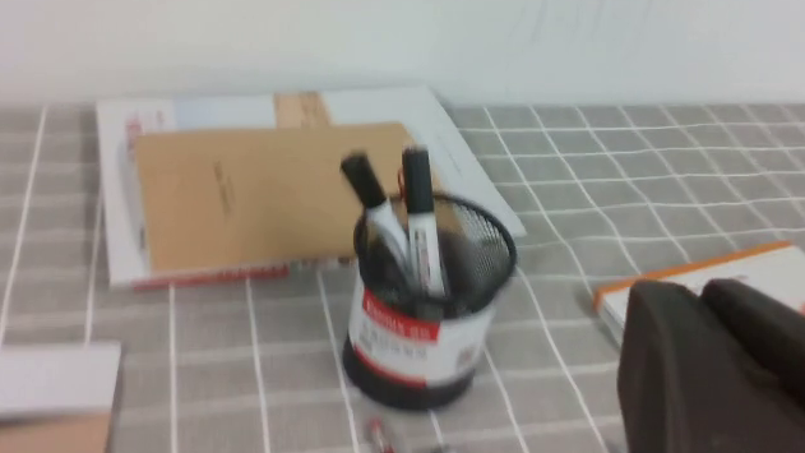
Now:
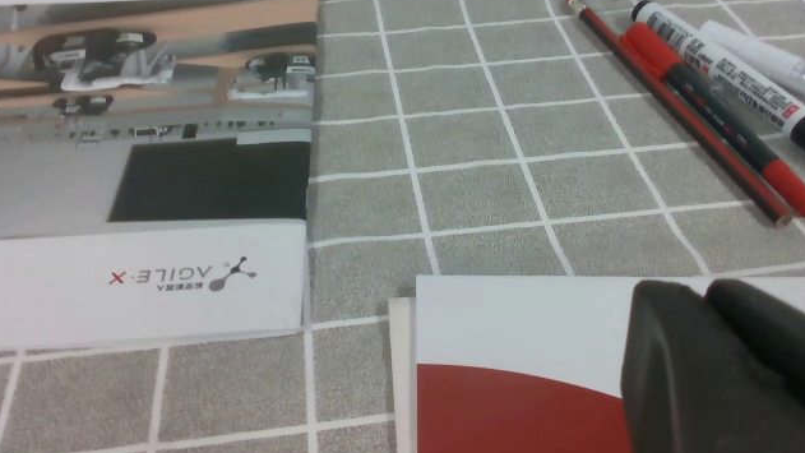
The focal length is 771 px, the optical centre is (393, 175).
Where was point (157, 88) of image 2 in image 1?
out of view
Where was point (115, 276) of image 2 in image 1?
out of view
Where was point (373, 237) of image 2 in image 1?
out of view
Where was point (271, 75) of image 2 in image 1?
out of view
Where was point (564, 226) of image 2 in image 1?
out of view
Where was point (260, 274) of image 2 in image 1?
out of view
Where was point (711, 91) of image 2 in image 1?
out of view
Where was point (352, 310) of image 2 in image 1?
out of view
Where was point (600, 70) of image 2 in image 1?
out of view
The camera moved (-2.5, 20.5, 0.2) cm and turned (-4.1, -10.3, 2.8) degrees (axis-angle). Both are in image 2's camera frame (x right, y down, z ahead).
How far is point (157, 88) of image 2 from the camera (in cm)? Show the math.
Match in image 1: out of view, so can't triangulate
Depth by eye: about 37.8 cm
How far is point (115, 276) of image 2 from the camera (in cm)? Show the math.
Match in image 1: out of view, so can't triangulate
Depth by eye: about 28.8 cm
